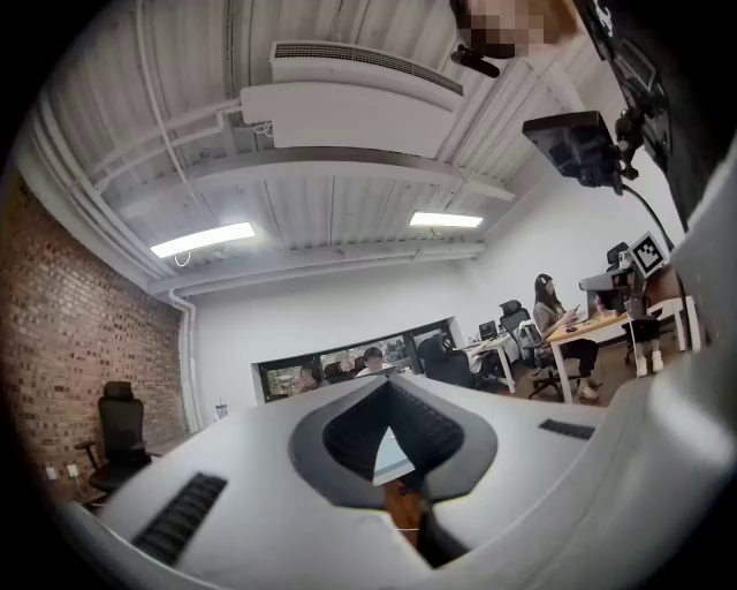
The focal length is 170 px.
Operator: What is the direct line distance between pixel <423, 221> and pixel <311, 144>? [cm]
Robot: Roughly 134.2 centimetres in a straight line.
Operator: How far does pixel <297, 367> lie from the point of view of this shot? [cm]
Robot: Roughly 238.6 centimetres from the viewpoint.
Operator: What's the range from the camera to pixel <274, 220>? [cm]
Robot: Roughly 189.1 centimetres.
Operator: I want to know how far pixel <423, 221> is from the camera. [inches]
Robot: That's 72.7 inches.
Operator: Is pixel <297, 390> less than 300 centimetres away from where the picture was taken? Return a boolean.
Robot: true
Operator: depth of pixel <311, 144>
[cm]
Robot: About 102.1 centimetres.
